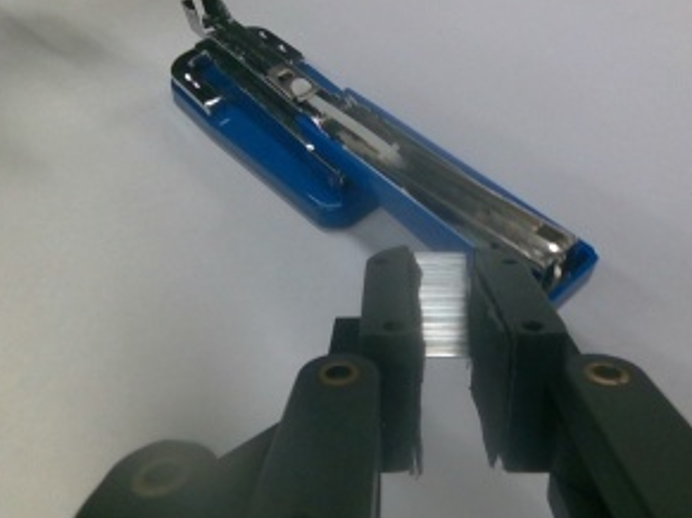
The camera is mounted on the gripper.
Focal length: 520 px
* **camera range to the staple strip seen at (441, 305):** 9.2 cm
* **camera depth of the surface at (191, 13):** 23.8 cm
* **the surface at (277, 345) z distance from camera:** 17.2 cm
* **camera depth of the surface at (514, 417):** 7.3 cm
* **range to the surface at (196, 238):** 20.5 cm
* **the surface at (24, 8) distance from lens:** 34.4 cm
